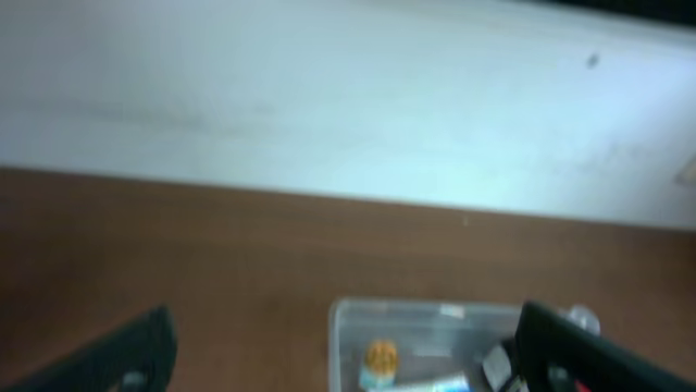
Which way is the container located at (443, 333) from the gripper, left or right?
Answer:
Right, I think.
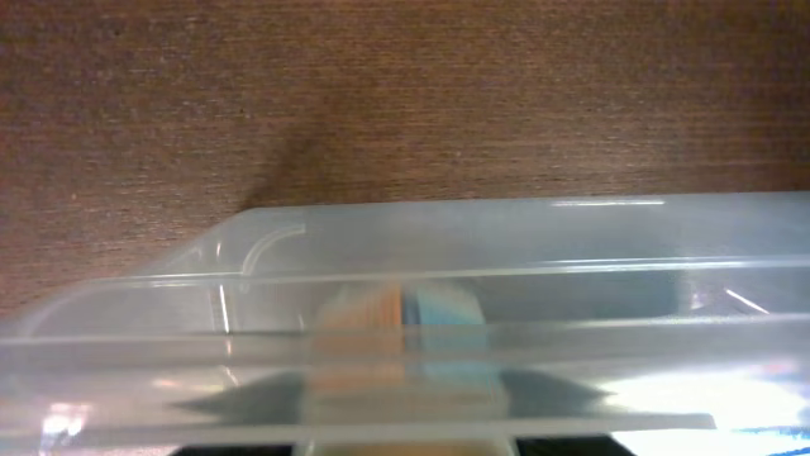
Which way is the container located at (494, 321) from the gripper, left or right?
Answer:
Right, I think.
